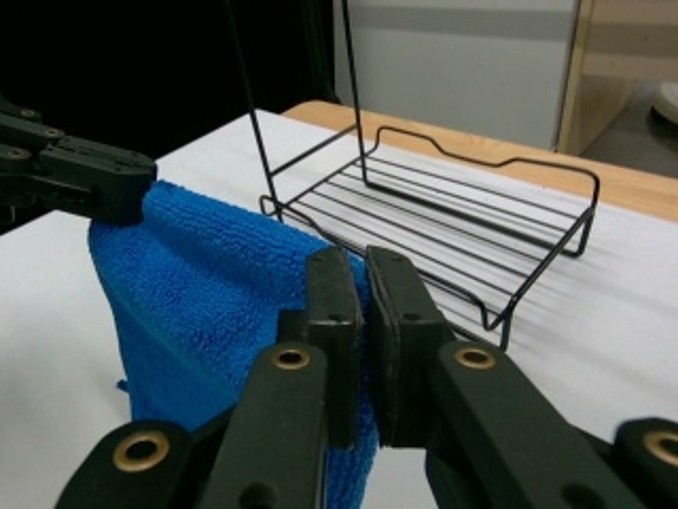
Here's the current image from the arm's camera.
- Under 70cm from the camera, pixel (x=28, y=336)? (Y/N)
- Y
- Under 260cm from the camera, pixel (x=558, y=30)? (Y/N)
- Y
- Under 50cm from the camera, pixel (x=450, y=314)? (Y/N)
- Y
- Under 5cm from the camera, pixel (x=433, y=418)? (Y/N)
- N
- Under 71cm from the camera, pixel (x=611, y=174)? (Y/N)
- Y
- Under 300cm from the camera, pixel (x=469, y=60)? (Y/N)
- Y
